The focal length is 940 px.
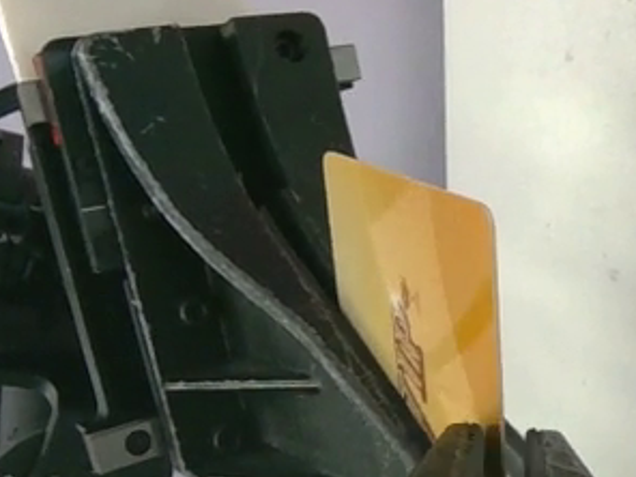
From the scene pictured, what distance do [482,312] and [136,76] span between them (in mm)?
104

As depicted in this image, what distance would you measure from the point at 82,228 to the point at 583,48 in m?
0.322

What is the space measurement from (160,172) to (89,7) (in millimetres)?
56

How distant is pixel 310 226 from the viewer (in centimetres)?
20.1

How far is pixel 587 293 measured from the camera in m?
0.484

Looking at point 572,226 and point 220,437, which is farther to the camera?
point 572,226

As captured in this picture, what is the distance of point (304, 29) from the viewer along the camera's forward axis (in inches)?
8.88

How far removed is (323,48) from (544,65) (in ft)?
1.071

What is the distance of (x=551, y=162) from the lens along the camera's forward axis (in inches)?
20.57

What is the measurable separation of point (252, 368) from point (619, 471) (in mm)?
315

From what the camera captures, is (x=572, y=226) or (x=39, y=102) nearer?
(x=39, y=102)

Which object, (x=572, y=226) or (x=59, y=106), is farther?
(x=572, y=226)

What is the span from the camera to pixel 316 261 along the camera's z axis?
195 mm

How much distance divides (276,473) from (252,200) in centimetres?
5.8

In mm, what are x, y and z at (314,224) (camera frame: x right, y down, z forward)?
(0, -3, 201)

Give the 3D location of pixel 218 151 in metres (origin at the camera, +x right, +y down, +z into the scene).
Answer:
(-0.020, -0.018, 0.207)

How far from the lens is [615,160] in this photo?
1.441 ft

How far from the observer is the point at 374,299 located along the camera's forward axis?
17.0cm

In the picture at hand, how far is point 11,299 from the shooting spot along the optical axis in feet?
0.957

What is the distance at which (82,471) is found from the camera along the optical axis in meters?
0.328

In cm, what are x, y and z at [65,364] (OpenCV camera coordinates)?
(-7.8, 4.1, 31.6)
